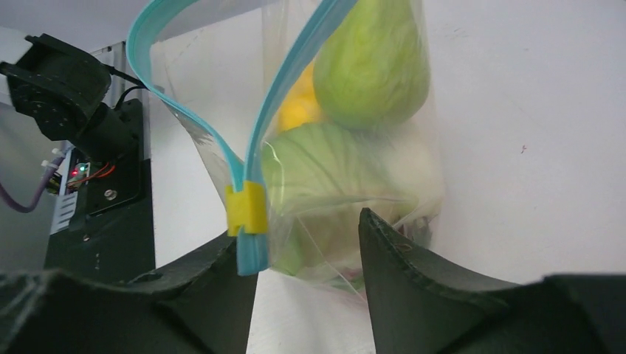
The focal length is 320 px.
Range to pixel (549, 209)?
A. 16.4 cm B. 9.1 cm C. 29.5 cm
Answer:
C
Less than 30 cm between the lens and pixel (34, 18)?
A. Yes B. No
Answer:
B
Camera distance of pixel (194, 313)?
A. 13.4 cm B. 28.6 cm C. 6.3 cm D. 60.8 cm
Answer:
C
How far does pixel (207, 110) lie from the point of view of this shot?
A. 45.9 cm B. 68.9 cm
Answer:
A
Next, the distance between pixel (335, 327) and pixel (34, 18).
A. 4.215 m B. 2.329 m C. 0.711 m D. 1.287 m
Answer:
C
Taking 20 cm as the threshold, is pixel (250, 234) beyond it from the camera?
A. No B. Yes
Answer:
A
